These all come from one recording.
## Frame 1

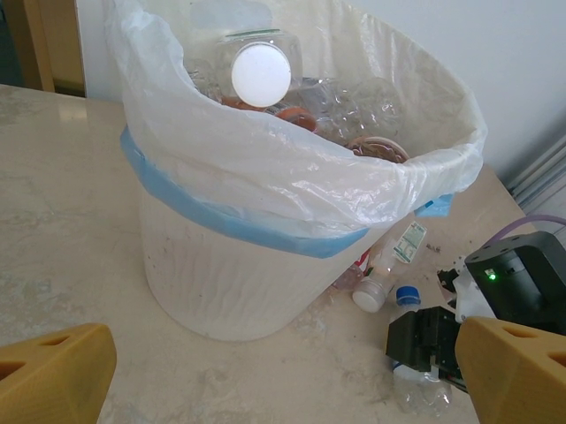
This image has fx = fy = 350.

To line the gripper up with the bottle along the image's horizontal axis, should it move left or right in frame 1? Right.
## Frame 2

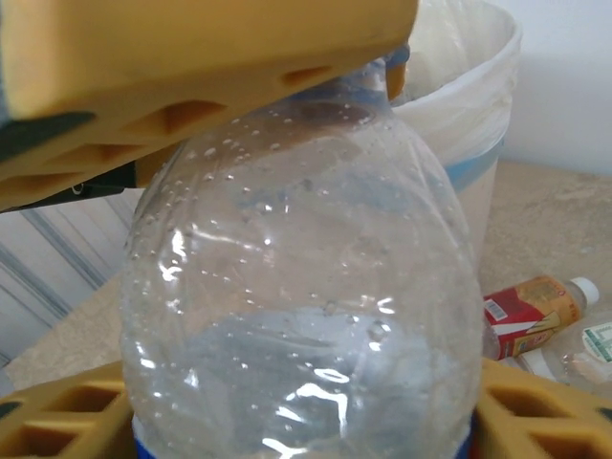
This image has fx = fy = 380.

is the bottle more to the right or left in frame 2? Right.
